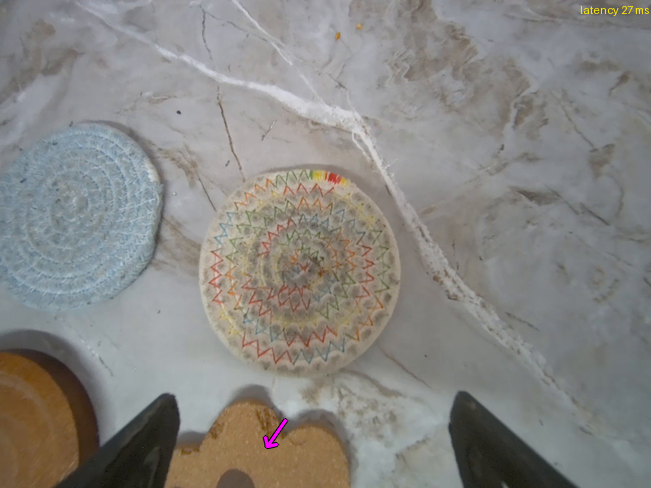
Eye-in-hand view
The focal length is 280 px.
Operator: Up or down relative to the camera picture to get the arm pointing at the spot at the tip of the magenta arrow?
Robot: down
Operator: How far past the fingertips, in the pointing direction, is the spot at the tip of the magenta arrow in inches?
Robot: 0.7 in
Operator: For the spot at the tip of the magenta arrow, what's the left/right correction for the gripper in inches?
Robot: 0.8 in left
